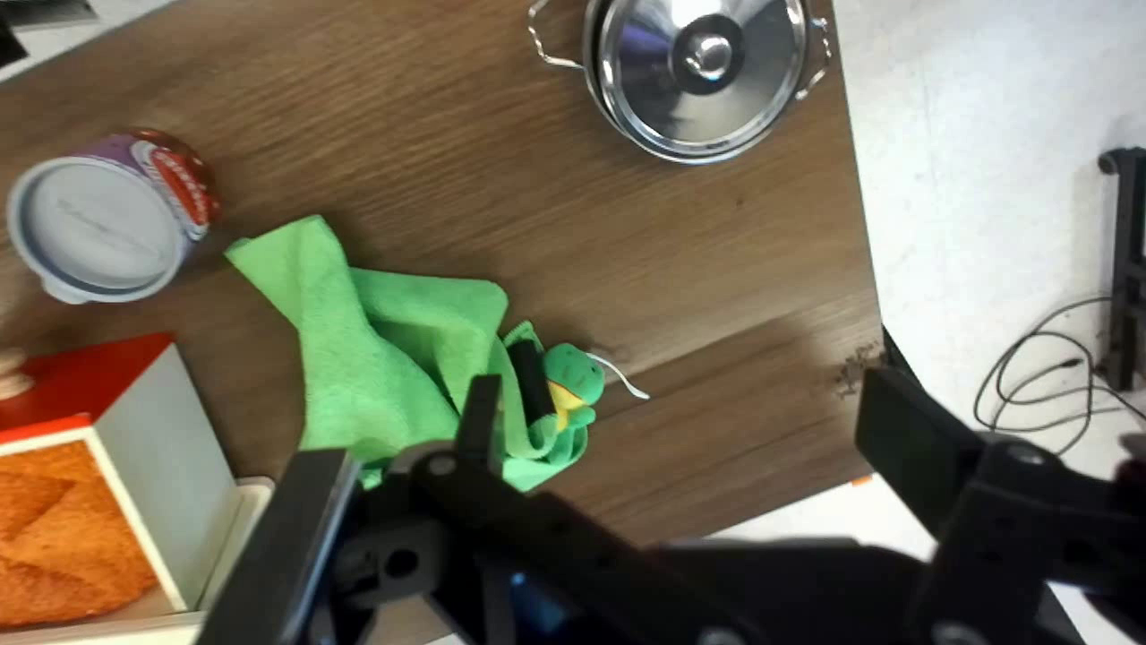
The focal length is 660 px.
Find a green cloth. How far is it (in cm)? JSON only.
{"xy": [399, 339], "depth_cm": 37.7}
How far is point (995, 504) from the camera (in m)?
0.096
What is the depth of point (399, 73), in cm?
32.9
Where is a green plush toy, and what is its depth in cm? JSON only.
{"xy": [575, 374], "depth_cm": 39.5}
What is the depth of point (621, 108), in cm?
33.2
